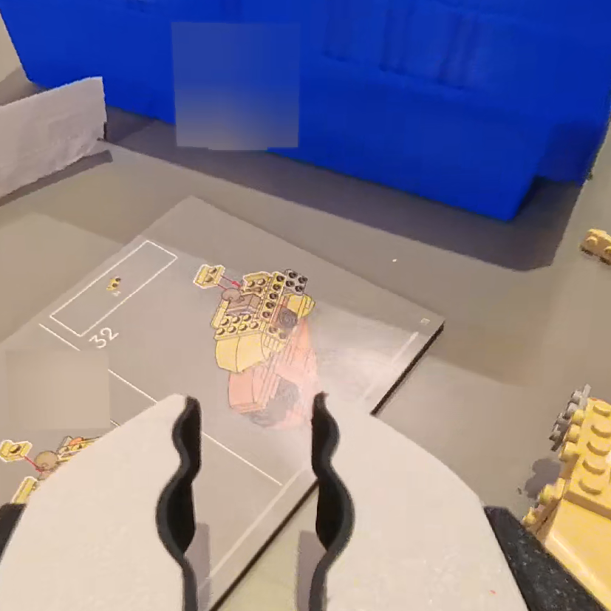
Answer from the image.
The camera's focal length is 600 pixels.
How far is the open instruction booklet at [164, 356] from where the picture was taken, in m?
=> ~0.214 metres
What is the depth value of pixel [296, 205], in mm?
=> ~285 millimetres
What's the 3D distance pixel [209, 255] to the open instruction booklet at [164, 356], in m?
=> ~0.056 metres
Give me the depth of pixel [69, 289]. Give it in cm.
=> ~23.7 centimetres
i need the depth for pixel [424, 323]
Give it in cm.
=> ~23.0 centimetres
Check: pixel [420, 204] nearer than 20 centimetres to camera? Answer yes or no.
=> No
